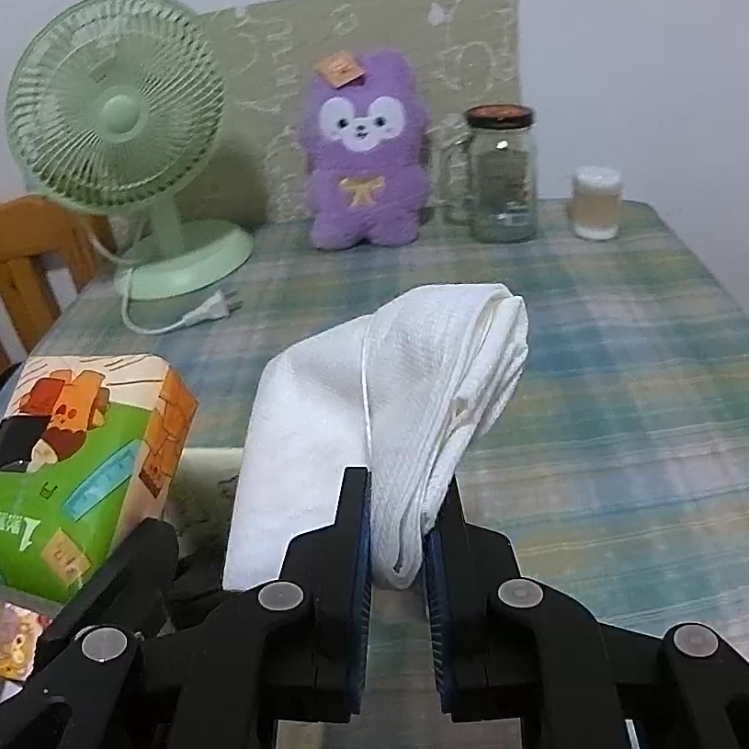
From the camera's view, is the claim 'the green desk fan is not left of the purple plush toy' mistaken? Yes
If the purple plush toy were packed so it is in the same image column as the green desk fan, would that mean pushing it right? No
